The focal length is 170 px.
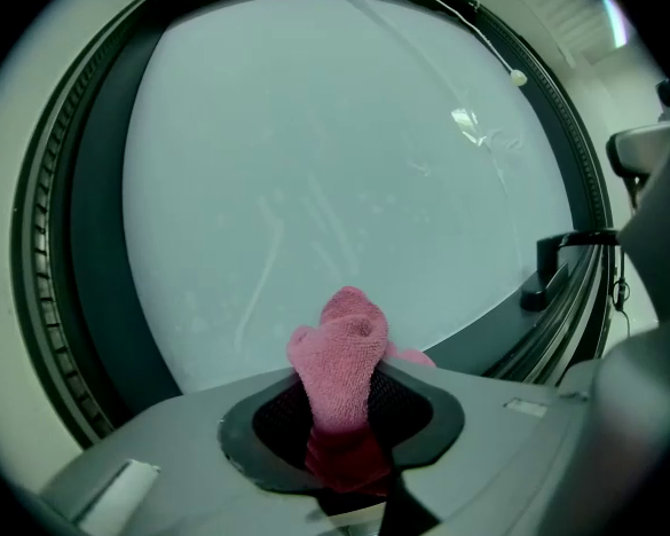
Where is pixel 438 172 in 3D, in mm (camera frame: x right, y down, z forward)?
(96, -89, 137)

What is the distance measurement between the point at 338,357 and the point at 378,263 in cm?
7.8

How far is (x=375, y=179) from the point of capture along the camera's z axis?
0.128m

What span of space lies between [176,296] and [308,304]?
10.9 cm

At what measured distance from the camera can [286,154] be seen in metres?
0.116

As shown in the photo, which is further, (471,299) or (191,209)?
(471,299)

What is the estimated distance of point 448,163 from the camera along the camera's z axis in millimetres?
138

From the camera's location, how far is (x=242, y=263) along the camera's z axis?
11.6 cm

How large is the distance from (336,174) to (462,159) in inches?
5.51

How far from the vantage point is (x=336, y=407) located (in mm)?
74

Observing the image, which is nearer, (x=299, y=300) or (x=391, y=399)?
(x=391, y=399)

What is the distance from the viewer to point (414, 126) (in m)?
0.131

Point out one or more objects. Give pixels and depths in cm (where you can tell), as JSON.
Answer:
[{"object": "cloth", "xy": [340, 359], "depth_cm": 7.8}, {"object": "black latch", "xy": [546, 270]}, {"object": "frosted pane", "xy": [338, 170], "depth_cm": 12.3}]

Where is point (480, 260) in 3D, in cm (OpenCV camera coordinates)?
(14.9, -0.8, 14.8)

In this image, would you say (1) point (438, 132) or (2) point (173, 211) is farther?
(1) point (438, 132)

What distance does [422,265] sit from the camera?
137 millimetres

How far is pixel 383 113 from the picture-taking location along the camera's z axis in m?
0.126

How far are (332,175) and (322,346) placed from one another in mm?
117
